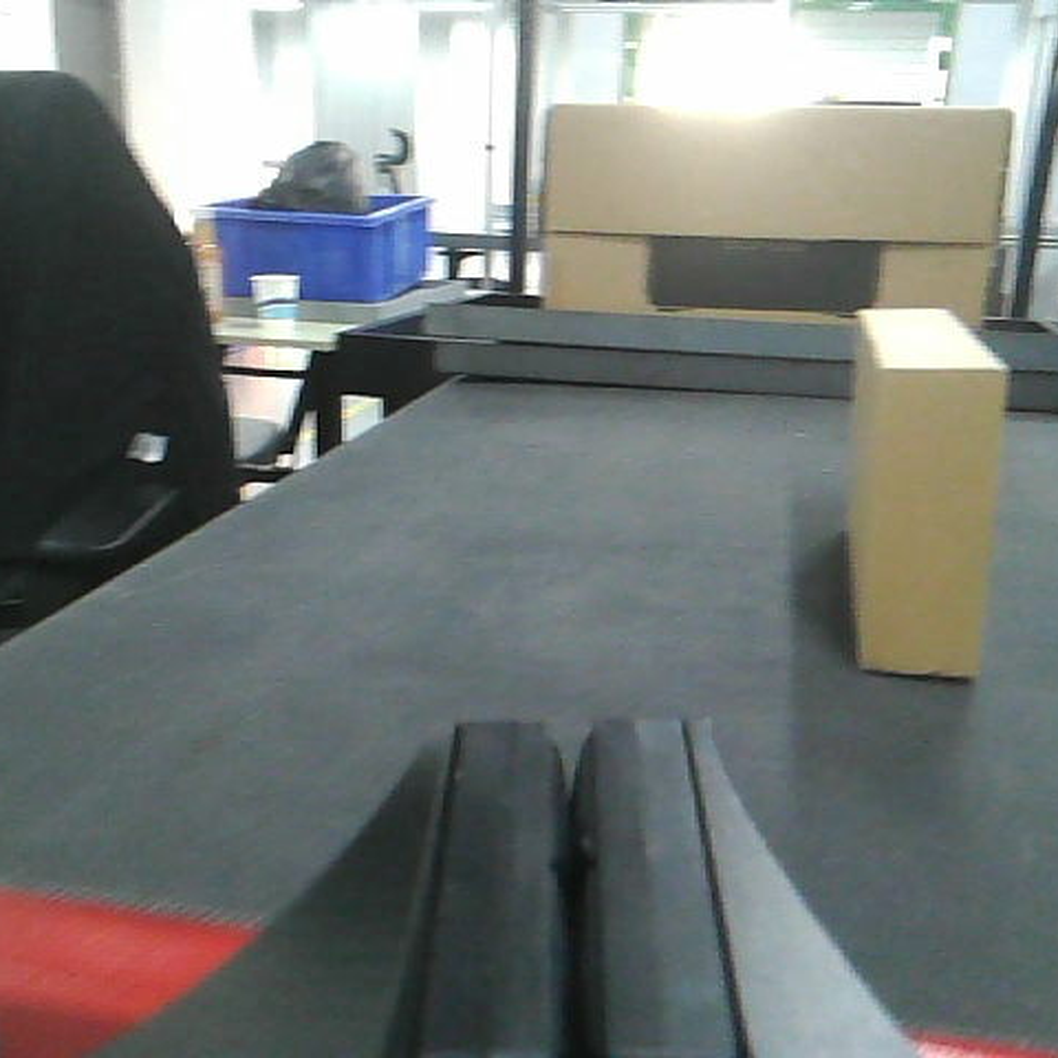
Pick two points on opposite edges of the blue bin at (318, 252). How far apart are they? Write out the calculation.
True size ≈ 14.4 cm
Edges: (318, 214), (318, 298)
Size in the image = 298 - 214 = 84 px
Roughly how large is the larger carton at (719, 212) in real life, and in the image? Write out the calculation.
True size ≈ 46.6 cm
Edges: (545, 212), (999, 212)
Size in the image = 999 - 545 = 454 px
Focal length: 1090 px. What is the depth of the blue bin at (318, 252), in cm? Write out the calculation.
Distance from the camera = focal length * true size / size in the image = 1090 * 14.4 / 84 = 186.9 cm
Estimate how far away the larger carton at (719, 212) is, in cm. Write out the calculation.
Distance from the camera = focal length * true size / size in the image = 1090 * 46.6 / 454 = 111.9 cm
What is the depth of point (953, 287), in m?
1.146
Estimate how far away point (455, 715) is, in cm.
48.3
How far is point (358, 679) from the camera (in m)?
0.516
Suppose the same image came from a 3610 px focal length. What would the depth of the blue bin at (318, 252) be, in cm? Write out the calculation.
Distance from the camera = focal length * true size / size in the image = 3610 * 14.4 / 84 = 618.9 cm
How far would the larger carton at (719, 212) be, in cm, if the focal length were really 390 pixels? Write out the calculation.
Distance from the camera = focal length * true size / size in the image = 390 * 46.6 / 454 = 40.0 cm
